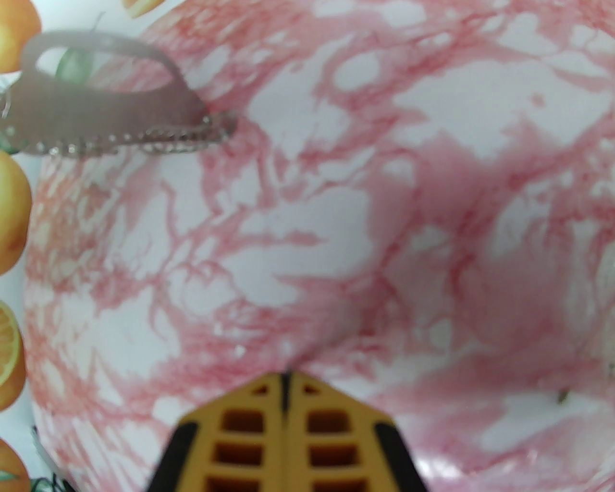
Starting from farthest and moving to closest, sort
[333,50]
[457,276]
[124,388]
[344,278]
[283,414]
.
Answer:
[124,388] > [333,50] > [344,278] > [457,276] > [283,414]

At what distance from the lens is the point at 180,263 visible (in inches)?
7.93

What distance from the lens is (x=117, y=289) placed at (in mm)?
237

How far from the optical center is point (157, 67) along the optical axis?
0.930 ft

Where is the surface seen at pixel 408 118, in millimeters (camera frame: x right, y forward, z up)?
(59, 144, 56)

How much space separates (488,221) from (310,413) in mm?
106

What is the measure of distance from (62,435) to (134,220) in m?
0.37

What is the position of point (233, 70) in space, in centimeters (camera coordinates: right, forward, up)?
(-4.1, 21.6, 12.1)

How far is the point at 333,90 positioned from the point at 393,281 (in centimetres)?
10.9

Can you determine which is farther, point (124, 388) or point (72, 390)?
point (72, 390)

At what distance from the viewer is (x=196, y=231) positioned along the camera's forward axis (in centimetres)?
19.9

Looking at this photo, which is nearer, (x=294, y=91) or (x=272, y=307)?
(x=272, y=307)

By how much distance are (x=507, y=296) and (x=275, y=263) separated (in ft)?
0.38

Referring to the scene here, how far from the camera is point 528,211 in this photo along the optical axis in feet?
0.35

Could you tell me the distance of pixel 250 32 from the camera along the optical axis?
219mm

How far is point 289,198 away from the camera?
16.9cm

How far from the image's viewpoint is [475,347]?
0.11 meters
